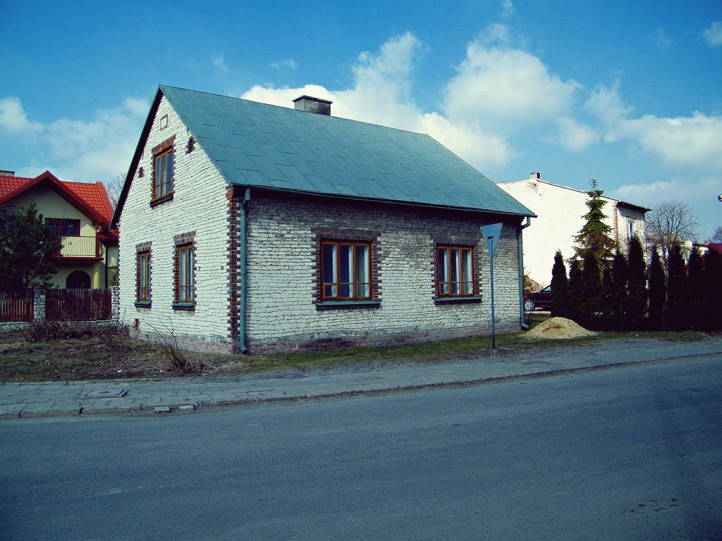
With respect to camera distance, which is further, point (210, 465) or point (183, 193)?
point (183, 193)

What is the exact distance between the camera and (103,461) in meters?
5.59

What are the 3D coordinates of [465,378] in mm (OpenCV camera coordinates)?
(1864, 1927, 10422)

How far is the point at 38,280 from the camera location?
97.0ft

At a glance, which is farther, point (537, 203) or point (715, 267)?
point (537, 203)

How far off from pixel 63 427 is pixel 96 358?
675cm

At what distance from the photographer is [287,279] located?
14.0 meters

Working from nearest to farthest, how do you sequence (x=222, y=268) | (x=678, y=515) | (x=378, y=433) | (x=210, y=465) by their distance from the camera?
(x=678, y=515) → (x=210, y=465) → (x=378, y=433) → (x=222, y=268)

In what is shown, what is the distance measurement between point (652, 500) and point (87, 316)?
2404 centimetres

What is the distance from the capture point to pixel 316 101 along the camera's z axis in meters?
21.2

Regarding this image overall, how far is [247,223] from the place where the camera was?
13.5m

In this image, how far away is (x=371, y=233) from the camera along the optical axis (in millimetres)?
15547

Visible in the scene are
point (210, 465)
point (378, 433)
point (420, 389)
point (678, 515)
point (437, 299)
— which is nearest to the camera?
point (678, 515)

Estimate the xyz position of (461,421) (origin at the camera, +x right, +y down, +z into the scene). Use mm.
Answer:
(1220, 1836, 7105)

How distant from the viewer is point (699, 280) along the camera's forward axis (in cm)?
1838

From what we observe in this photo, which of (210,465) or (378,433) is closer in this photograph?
(210,465)

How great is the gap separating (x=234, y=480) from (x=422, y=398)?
4410 millimetres

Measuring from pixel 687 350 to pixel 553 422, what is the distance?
8920 mm

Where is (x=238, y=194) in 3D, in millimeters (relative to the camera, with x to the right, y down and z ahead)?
(-2815, -1744, 13469)

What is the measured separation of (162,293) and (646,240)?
1567 inches

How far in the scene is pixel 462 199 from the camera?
17.9 meters

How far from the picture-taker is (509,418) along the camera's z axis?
7.24m

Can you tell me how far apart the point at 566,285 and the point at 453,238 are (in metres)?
5.12
